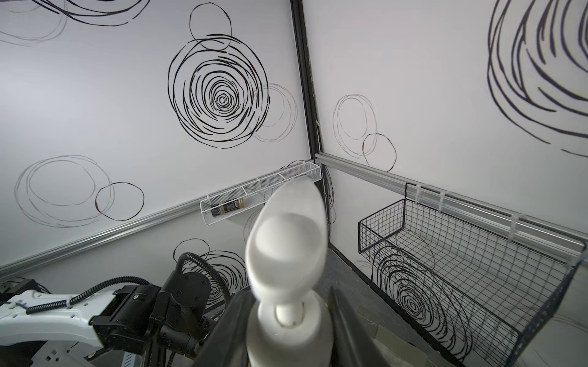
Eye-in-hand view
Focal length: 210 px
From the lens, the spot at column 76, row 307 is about 324 mm away.
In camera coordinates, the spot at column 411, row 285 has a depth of 633 mm.
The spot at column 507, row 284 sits 402 mm from the camera.
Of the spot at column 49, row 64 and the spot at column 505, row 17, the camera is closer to the spot at column 505, row 17.
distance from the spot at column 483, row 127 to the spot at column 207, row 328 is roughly 564 mm
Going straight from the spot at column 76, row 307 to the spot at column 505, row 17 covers 762 mm.
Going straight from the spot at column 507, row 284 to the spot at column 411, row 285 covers 261 mm.
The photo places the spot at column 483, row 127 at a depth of 353 mm.
